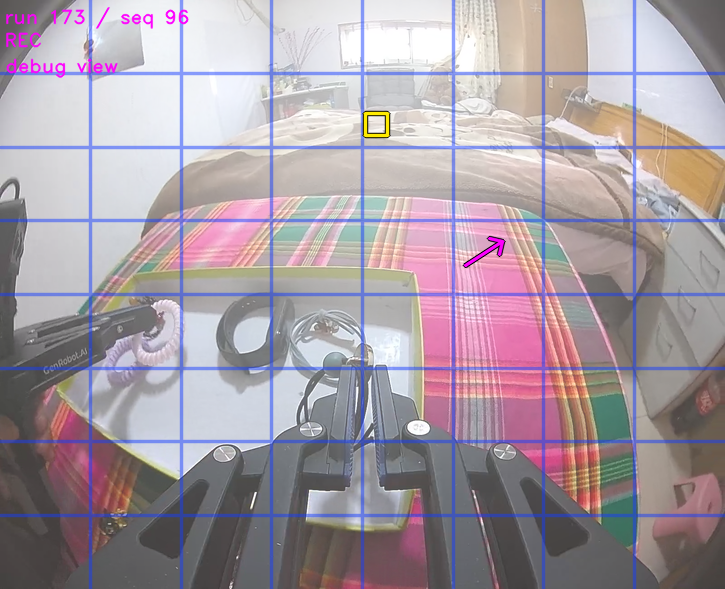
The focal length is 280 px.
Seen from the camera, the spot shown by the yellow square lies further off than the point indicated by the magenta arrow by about 68.4 cm.
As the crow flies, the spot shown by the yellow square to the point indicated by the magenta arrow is 94.5 cm.
